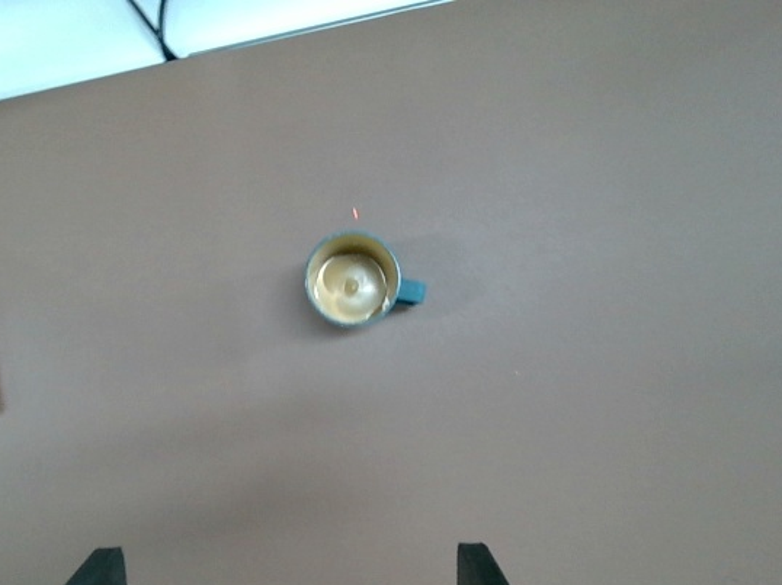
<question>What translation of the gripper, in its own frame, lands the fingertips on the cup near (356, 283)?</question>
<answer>43 millimeters right, 80 millimeters up, 420 millimeters forward</answer>
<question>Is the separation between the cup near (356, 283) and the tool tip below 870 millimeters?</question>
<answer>Yes</answer>
